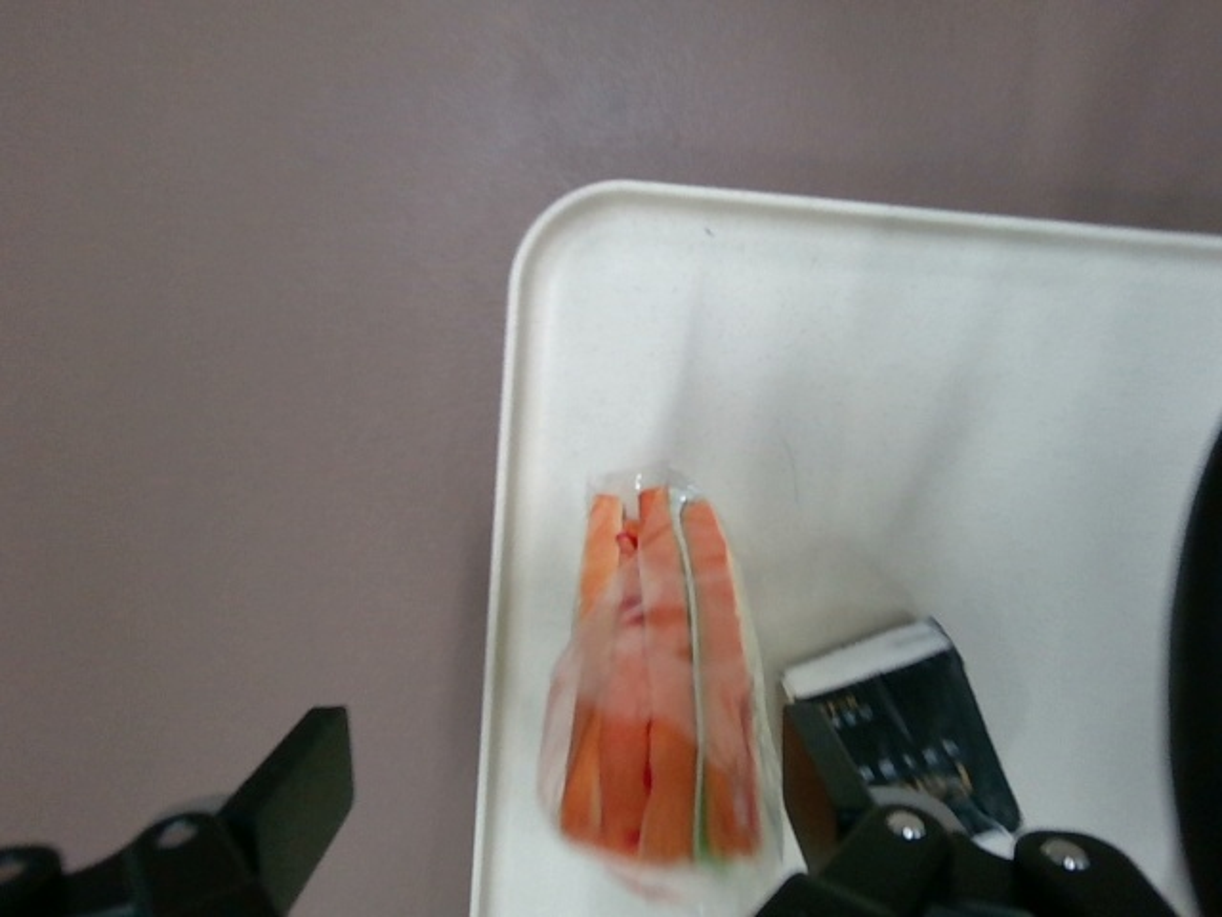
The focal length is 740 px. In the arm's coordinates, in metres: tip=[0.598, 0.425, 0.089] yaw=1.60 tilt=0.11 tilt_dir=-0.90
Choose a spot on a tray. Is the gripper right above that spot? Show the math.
Tray: pixel (944, 415)
Spot straight below the gripper: (585, 672)
Error right in the picture ≈ 0.103 m
Error up in the picture ≈ 0.049 m
Picture right, in the arm's axes = (cos(yaw), sin(yaw)) = (cos(1.60), sin(1.60)) = (-0.029, 1.000)
Picture up, in the arm's axes = (-sin(yaw), cos(yaw)) = (-1.000, -0.029)
Move = error right * picture right + error up * picture up = 0.103 * (-0.029, 1.000) + 0.049 * (-1.000, -0.029) = (-0.052, 0.102) m
New position = tip + move = (0.598, 0.425) + (-0.052, 0.102) = (0.546, 0.527) m
Length of the move = sqrt((-0.052)^2 + 0.102^2) = 0.114 m
Lined up (within 0.02 m)? 0.114 >= 0.02, so no
